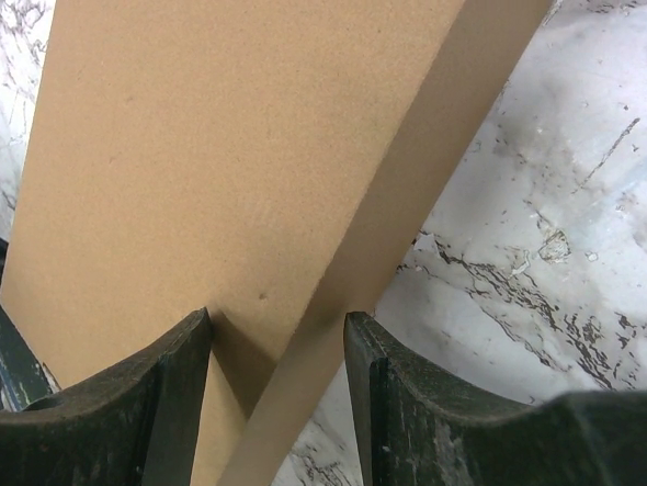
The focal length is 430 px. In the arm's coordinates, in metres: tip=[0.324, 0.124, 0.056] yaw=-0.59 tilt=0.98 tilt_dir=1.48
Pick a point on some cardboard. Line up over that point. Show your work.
Cardboard: at (243, 159)
Where the gripper would land: (278, 318)
Offset right in the image ≈ -0.001 m
Offset up in the image ≈ 0.052 m
Image right, in the arm's axes = (cos(yaw), sin(yaw)) = (cos(-0.59), sin(-0.59)) = (0.831, -0.556)
Image up, in the arm's axes = (-sin(yaw), cos(yaw)) = (0.556, 0.831)
Move = offset right × image right + offset up × image up = -0.001 × (0.831, -0.556) + 0.052 × (0.556, 0.831) = (0.028, 0.044) m
Goal = tip + move = (0.324, 0.124) + (0.028, 0.044) = (0.352, 0.168) m
Length of the move = √(0.028² + 0.044²) = 0.052 m
Lined up before the move (within 0.02 m)? 0.052 ≥ 0.02, so no
